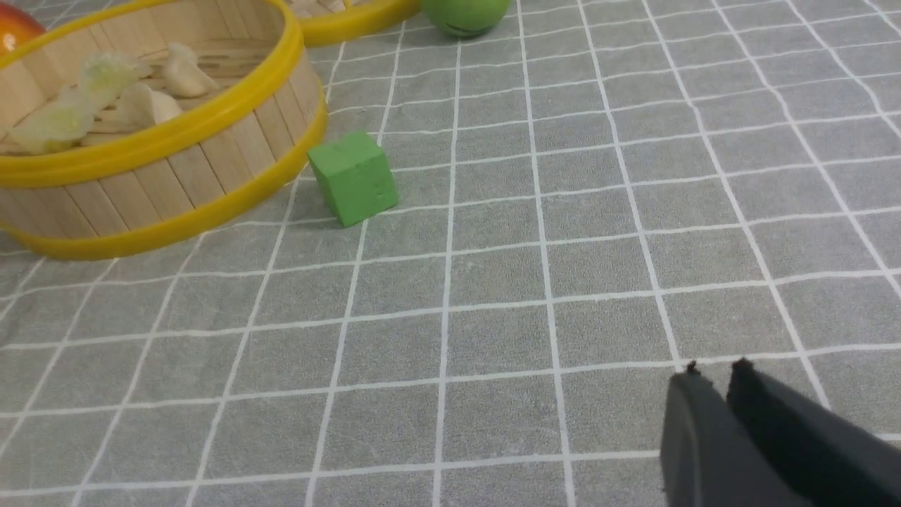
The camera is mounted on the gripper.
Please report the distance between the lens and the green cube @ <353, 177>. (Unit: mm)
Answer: 341 mm
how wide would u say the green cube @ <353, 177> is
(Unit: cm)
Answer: 3.9 cm
